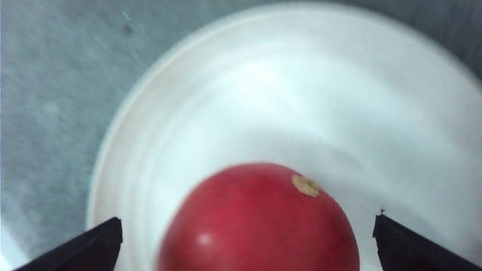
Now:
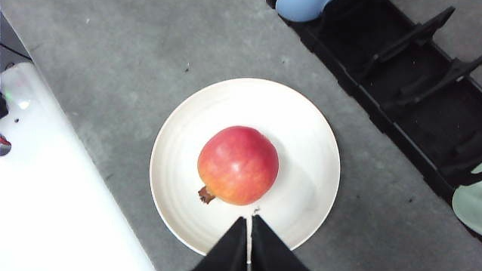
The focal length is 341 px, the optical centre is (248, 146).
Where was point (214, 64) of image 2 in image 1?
[174, 1]
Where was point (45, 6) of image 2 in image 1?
out of view
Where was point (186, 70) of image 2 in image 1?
[128, 30]
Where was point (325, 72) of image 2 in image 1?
out of view
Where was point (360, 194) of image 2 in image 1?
out of view
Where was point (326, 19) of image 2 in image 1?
out of view
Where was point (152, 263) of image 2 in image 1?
out of view
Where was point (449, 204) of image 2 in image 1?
out of view
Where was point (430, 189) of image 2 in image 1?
out of view
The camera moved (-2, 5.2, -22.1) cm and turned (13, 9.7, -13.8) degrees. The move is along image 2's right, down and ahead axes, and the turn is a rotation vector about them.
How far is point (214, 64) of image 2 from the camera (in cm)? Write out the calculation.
In image 1: (174, 1)
Lens distortion: small
Without the rotation = (174, 1) rotated by (-13, -9.7, 13.8) degrees = (146, 62)
Disparity in x = 146 - 214 = -68 px
Pixels from centre = 146 - 248 = -102 px
Depth = (focal length * move right - pixels from centre * move ahead) / disparity = (341 * (-2) - (-102) * (-22.1)) / (-68) = (-682 - 2254.2) / (-68) = -2936.2 / (-68) = 43.2 cm
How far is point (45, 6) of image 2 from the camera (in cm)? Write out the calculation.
In image 1: out of view, so can't triangulate
Depth ~ 48.5 cm
